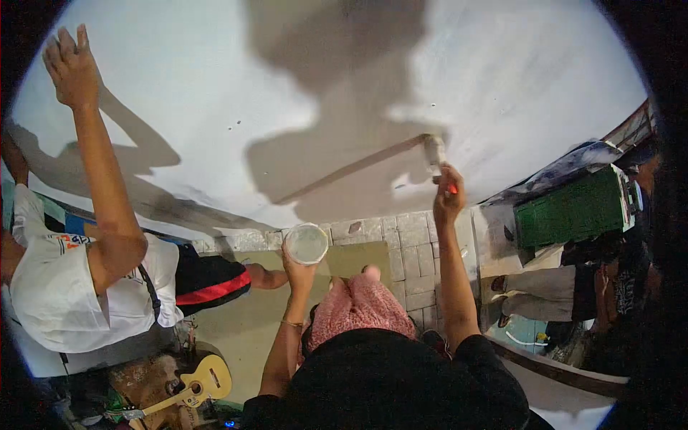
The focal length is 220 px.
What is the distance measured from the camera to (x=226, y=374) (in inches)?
45.66

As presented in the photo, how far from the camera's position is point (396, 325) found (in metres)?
0.447

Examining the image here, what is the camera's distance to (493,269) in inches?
54.80

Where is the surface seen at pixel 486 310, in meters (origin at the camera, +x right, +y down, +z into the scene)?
(1.252, 0.756, 1.339)

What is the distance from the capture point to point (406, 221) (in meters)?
1.402

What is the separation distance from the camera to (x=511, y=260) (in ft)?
4.577

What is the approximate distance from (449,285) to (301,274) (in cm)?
31.9

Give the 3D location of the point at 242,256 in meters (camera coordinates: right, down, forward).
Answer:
(-0.626, 0.272, 1.448)

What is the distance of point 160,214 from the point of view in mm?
974

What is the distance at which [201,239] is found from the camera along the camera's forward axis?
1471mm

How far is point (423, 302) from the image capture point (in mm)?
1312

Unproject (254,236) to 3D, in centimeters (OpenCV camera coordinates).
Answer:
(-53.1, 13.3, 144.6)

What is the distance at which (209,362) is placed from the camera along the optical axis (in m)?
1.097

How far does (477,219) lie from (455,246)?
140.3cm

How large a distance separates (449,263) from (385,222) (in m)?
1.015

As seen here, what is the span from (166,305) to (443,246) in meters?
0.695
